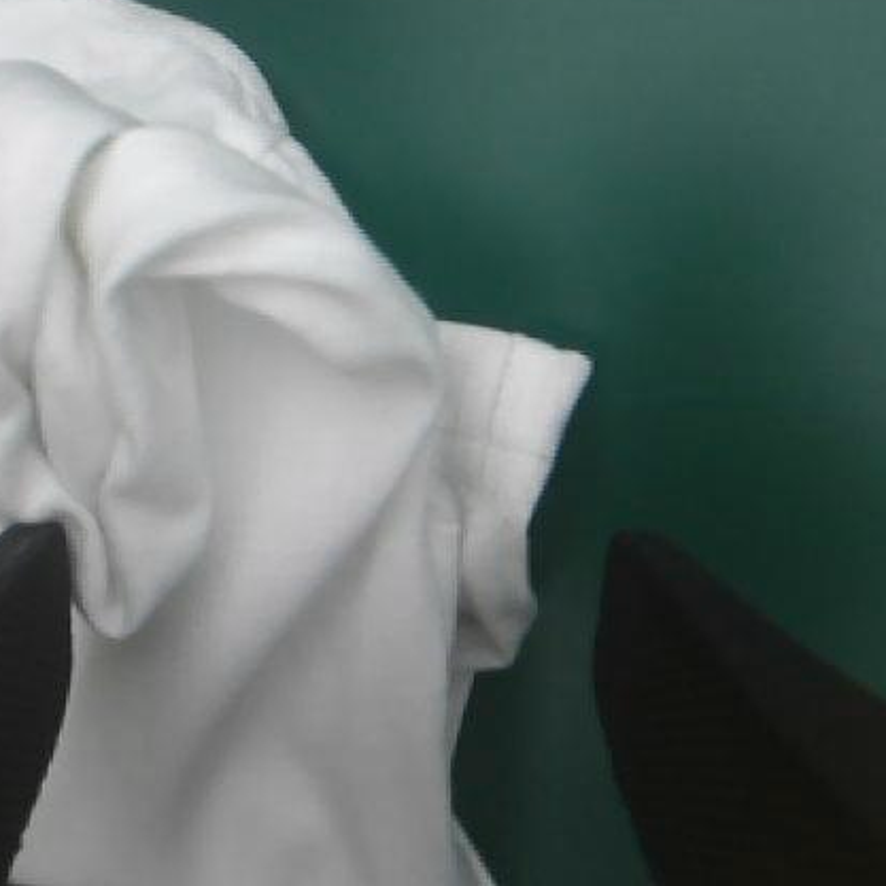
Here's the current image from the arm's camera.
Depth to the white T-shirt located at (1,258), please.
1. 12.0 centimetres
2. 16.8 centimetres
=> 1
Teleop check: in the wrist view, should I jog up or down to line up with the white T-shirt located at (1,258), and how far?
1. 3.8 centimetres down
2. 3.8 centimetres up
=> 2
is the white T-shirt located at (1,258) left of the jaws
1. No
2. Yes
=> 2
